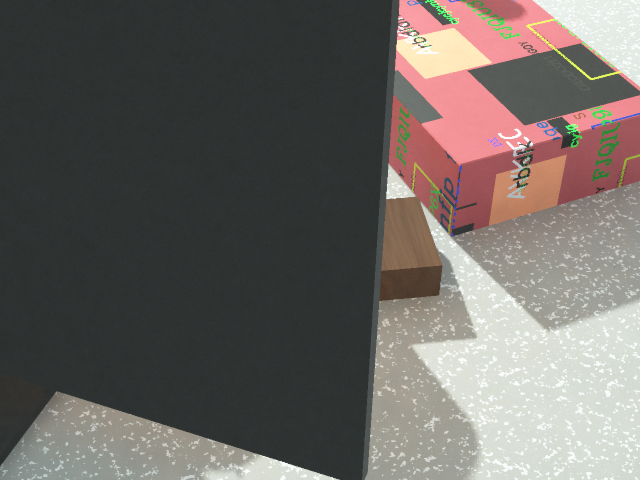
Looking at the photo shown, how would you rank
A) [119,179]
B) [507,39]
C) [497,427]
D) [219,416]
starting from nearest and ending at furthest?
[119,179], [219,416], [497,427], [507,39]

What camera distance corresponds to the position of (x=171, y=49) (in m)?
0.372

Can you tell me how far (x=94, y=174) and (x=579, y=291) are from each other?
0.362 metres

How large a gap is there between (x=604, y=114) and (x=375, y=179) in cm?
39.6

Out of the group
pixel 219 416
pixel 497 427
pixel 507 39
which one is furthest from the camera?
pixel 507 39

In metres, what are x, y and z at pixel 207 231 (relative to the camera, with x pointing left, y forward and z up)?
(0.042, 0.418, 0.003)

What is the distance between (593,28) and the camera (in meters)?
0.932

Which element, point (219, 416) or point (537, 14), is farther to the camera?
point (537, 14)

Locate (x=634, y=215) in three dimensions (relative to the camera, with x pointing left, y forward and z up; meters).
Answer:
(-0.208, 0.741, 0.016)

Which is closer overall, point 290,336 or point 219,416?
point 290,336

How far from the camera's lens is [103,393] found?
50.6 centimetres

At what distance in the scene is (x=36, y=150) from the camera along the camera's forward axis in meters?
0.425

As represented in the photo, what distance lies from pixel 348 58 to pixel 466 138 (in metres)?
0.366

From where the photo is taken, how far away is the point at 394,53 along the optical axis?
0.349 meters

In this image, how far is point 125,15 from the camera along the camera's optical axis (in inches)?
14.57

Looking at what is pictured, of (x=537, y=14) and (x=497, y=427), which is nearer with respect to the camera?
(x=497, y=427)

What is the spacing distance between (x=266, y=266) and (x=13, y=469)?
233 mm

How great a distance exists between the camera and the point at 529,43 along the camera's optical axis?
797 mm

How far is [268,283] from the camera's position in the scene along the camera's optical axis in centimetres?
42.4

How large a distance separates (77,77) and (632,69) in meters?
0.595

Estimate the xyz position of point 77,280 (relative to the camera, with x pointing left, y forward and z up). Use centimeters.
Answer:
(10.0, 46.4, -1.7)

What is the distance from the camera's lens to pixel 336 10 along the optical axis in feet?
1.115

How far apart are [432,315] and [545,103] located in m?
0.173
